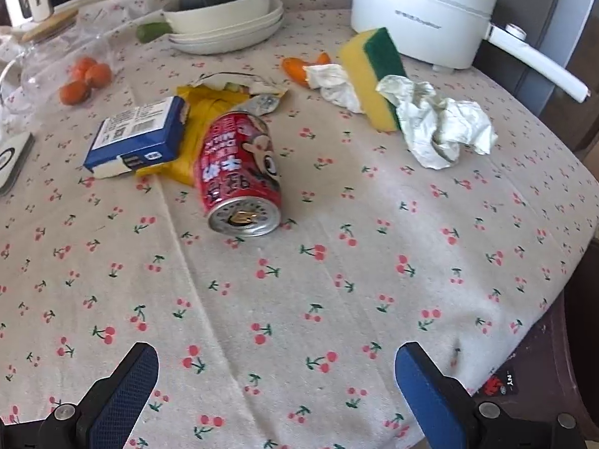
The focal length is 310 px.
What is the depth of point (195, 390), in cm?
16.5
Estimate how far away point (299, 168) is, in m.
0.25
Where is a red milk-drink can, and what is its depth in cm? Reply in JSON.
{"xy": [236, 168], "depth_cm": 18.1}
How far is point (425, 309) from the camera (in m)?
0.19
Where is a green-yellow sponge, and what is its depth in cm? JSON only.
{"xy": [370, 56], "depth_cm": 20.1}
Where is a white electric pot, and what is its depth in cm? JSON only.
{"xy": [443, 29], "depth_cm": 28.9}
